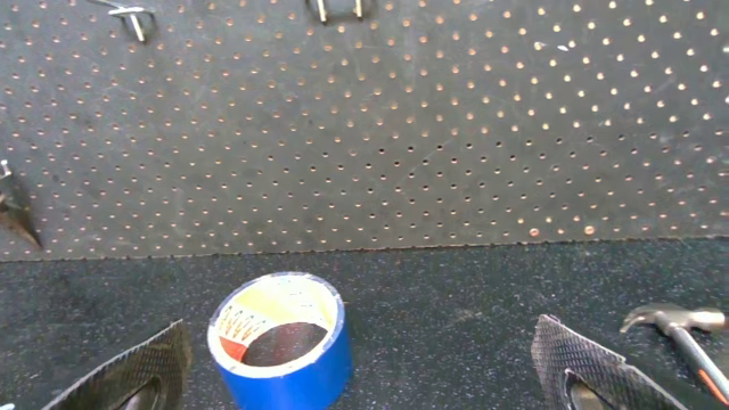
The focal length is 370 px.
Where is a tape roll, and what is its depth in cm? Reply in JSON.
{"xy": [277, 329], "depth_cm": 29.7}
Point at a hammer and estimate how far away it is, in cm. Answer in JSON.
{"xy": [674, 319], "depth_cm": 25.5}
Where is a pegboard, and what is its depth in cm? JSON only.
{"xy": [453, 121], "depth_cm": 31.6}
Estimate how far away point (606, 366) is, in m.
0.07
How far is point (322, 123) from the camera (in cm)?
32.9
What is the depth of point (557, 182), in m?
0.33
